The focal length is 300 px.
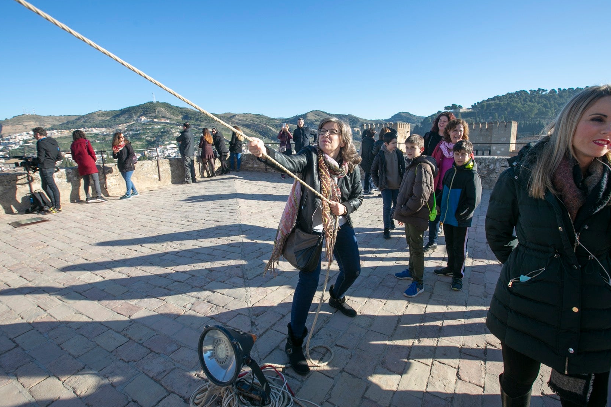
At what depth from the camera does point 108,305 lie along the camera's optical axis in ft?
11.9

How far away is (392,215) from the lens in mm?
4092

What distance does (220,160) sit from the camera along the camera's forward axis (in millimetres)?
13683

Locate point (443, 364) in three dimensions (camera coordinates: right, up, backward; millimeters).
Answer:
(1195, -1385, -2589)

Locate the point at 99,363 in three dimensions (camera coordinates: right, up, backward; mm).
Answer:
(-1817, -1412, -2708)

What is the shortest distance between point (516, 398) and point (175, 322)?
3.03 m

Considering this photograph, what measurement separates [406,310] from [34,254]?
6.13 m

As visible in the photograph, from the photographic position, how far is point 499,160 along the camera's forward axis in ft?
29.2

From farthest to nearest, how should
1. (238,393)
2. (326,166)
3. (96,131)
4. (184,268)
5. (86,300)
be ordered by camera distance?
(96,131) > (184,268) > (86,300) > (326,166) > (238,393)

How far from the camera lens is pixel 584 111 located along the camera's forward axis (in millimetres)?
1568

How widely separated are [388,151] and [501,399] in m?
4.18

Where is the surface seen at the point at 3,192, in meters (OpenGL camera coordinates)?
(-7.69, 0.29, -7.80)

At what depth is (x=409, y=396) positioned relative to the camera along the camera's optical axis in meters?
2.28

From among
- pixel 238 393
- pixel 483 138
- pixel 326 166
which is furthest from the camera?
pixel 483 138

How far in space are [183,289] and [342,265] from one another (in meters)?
2.26

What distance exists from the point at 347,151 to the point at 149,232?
5316mm

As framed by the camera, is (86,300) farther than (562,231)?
Yes

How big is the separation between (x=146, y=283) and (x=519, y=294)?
13.8 ft

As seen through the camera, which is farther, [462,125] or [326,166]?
[462,125]

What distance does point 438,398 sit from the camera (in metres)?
2.25

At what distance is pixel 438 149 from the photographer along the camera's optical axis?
4757 mm

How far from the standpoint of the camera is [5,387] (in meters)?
2.48

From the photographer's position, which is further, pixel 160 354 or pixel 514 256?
pixel 160 354
